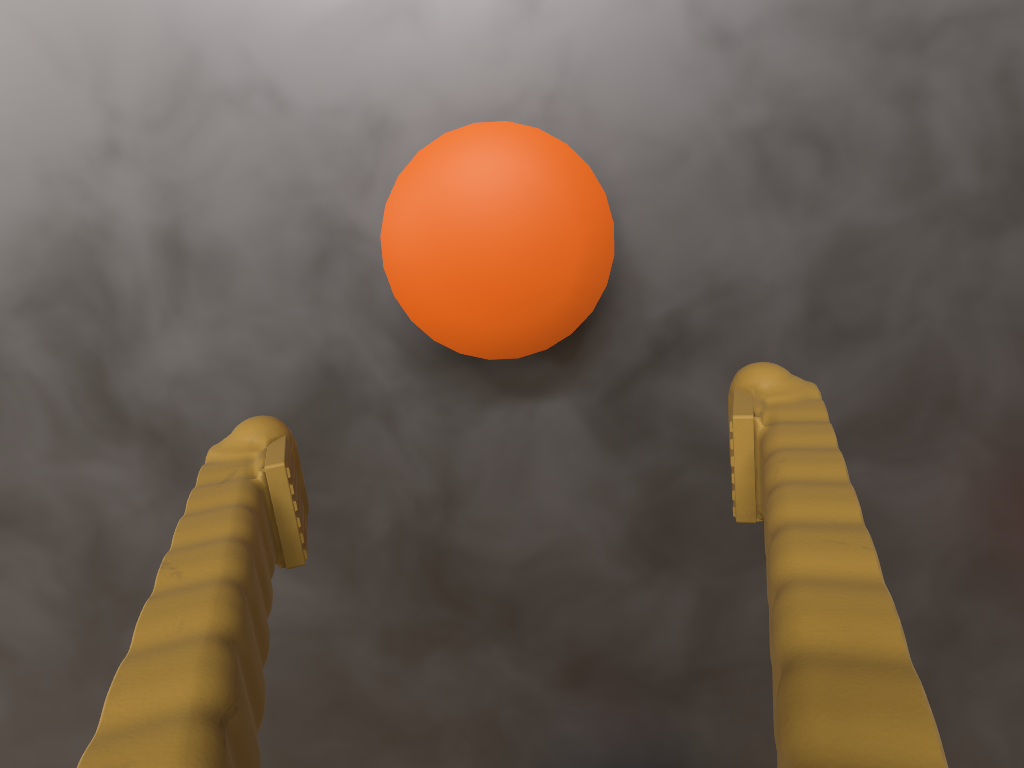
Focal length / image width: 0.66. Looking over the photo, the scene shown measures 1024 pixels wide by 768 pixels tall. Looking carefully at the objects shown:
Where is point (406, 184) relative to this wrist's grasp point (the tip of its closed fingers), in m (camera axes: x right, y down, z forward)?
(-0.040, -0.095, 0.023)

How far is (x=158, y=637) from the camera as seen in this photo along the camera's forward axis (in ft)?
0.39

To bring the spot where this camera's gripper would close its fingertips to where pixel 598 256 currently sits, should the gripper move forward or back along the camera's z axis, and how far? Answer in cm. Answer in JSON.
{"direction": "forward", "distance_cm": 2.7}

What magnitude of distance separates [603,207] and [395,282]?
8.4cm

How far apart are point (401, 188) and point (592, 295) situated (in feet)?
0.27

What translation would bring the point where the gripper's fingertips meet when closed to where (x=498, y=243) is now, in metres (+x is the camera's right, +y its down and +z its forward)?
(-0.005, -0.073, 0.021)

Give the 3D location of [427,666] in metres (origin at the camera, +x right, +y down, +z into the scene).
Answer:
(-0.044, 0.147, 0.358)

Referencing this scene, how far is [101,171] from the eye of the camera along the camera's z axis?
0.30 metres

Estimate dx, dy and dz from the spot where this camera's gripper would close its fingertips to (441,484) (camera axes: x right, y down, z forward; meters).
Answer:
(-0.035, 0.028, 0.099)

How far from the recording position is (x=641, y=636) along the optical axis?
35.3cm

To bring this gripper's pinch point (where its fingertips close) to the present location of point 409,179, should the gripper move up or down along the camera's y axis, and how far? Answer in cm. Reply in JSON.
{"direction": "up", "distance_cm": 9.7}

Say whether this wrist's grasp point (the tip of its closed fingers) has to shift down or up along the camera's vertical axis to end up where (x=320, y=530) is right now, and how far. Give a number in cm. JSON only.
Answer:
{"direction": "down", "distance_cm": 5.1}

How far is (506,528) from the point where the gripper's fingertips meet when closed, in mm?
116

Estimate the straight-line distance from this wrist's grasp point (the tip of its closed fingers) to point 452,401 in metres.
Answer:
0.09

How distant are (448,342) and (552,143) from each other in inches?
3.33

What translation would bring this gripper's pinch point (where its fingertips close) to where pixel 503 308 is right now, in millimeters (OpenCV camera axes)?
(-4, -49, 27)

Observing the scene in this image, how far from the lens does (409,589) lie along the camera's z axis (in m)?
0.35

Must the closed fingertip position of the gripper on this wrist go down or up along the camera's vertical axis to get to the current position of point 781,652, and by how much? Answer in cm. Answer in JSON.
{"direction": "down", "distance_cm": 1.9}

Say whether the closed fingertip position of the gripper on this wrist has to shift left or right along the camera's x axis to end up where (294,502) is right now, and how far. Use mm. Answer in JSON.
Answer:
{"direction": "left", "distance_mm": 63}

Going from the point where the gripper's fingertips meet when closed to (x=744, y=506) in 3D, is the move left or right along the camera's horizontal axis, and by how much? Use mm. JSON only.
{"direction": "right", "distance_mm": 65}
